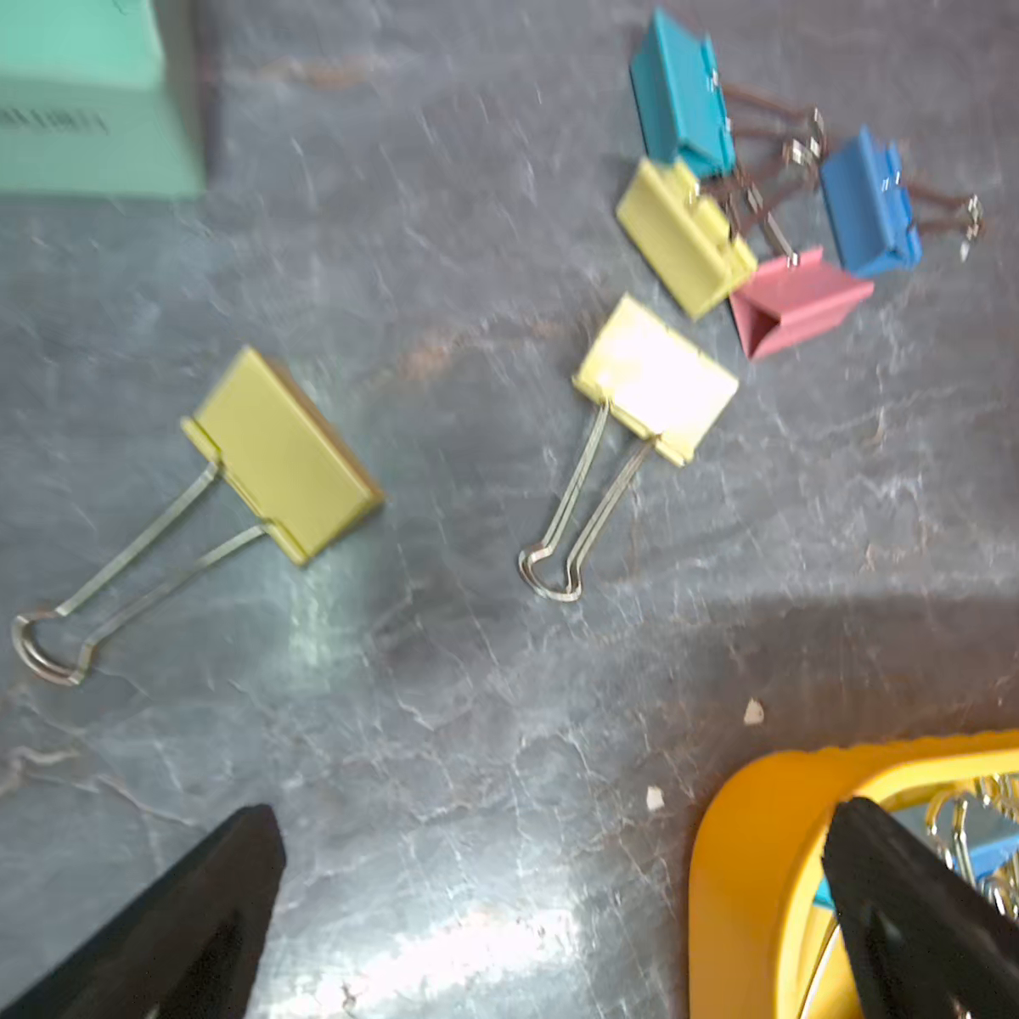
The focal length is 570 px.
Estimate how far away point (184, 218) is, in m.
0.180
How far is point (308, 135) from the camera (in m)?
0.196
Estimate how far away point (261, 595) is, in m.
0.172
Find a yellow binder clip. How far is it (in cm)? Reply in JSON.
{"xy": [257, 430], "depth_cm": 16.3}
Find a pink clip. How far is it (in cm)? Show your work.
Pixel: (801, 299)
Edge pixels: (735, 322), (850, 274)
Size in the image = √((850 − 735)² + (322 − 274)²) = 125 px
Real size ≈ 5.1 cm
Distance = focal length × real size / size in the image = 570 × 5.1 / 125 = 23.3 cm
